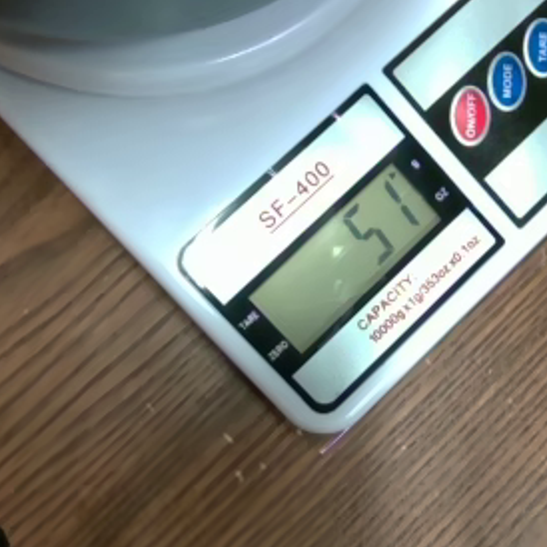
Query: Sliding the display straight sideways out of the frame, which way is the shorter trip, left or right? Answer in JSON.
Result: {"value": "right"}
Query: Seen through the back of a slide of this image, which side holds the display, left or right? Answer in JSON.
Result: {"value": "left"}
